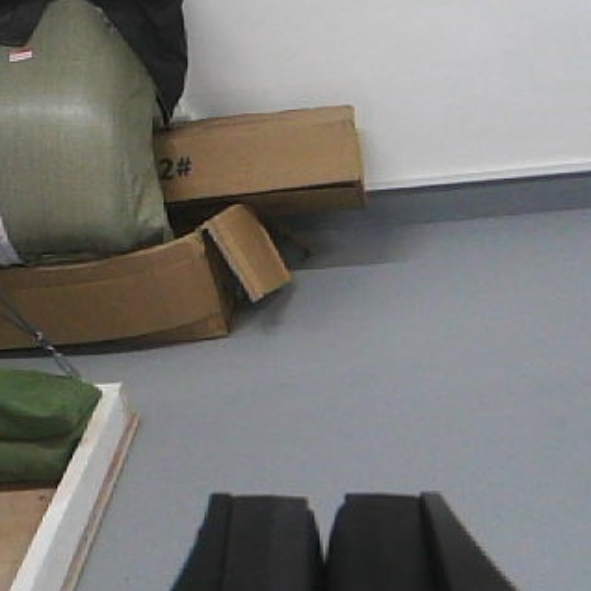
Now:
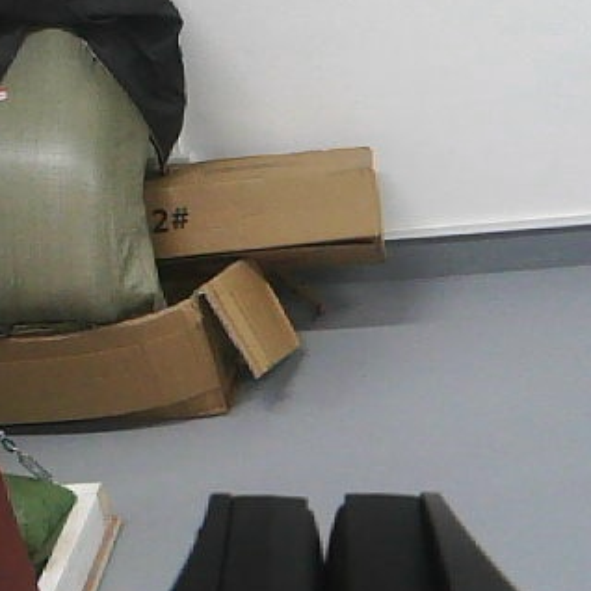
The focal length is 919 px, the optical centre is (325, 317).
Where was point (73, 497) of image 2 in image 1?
[99, 392]
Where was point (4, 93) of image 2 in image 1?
[30, 53]
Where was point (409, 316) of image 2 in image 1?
[388, 257]
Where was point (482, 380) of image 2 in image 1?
[451, 305]
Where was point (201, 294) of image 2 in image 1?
[204, 229]
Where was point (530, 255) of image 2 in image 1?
[496, 203]
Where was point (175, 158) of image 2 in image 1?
[178, 117]
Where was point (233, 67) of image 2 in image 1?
[229, 34]
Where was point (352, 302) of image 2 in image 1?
[336, 245]
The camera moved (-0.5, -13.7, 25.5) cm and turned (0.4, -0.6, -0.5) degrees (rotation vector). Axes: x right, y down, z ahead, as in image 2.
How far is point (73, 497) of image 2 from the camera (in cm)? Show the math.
In image 1: (99, 392)
Lens distortion: small
With the camera's turn undone = (99, 392) rotated by (-0.4, 0.6, 0.5) degrees = (108, 396)
Shift in y = 396 - 497 = -101 px
Pixels from centre = 396 - 317 = 79 px
Depth = (focal length · move down - pixels from centre · move ahead) / shift = (919 · (-13.7) - 79 · 25.5) / (-101) = (-12590.3 - 2014.5) / (-101) = -14604.8 / (-101) = 144.6 cm
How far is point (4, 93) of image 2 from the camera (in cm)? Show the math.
In image 1: (30, 53)
Lens distortion: small
With the camera's turn undone = (30, 53) rotated by (-0.4, 0.6, 0.5) degrees = (43, 58)
Shift in x = 43 - 4 = 39 px
Pixels from centre = 43 - 325 = -282 px
Depth = (focal length · move right - pixels from centre · move ahead) / shift = (919 · (-0.5) - (-282) · 25.5) / 39 = (-459.5 - (-7191)) / 39 = 6731.5 / 39 = 172.6 cm
